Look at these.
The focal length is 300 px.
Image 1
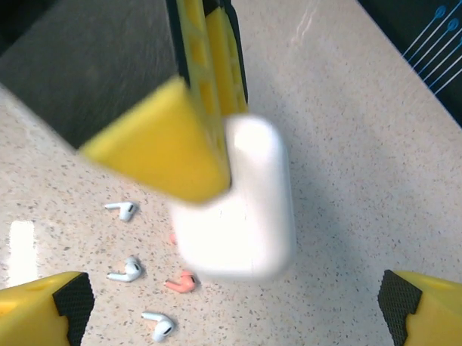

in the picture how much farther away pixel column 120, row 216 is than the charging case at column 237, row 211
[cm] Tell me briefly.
Estimated 22.9 centimeters.
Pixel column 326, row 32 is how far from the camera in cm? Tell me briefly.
It's about 59.3 centimeters away.
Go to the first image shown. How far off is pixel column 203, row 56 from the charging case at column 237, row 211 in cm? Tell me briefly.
About 4.7 centimeters apart.
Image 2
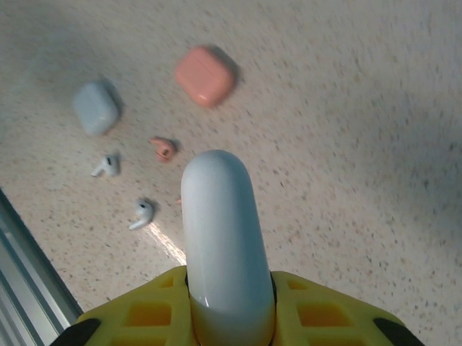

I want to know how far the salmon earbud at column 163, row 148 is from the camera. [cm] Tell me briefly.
The salmon earbud at column 163, row 148 sits about 27.8 centimeters away.
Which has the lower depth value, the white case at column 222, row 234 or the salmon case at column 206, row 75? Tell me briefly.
The white case, by the look of it.
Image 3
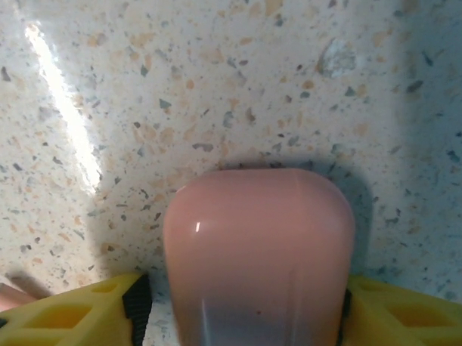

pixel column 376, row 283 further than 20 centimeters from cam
no
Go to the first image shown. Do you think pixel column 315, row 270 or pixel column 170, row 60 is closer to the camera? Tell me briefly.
Pixel column 170, row 60 is nearer.
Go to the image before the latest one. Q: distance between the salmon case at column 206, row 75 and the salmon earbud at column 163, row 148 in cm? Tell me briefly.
Approximately 7.8 centimeters.
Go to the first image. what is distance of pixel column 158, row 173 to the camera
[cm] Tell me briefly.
It's roughly 8.0 centimeters from the lens.
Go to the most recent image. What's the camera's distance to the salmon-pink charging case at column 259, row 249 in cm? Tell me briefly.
Roughly 6.2 centimeters.
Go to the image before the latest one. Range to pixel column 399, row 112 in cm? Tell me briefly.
I'd say 22.6 centimeters.
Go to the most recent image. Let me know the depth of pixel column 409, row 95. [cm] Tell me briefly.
6.9 centimeters or so.
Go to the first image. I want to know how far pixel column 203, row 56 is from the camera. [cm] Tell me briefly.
Its depth is about 8.2 centimeters.
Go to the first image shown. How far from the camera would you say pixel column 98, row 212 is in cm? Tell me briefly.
32.5 centimeters or so.
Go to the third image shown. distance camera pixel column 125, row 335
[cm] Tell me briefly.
Approximately 7.4 centimeters.
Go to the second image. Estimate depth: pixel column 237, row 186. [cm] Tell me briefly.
8.3 centimeters or so.
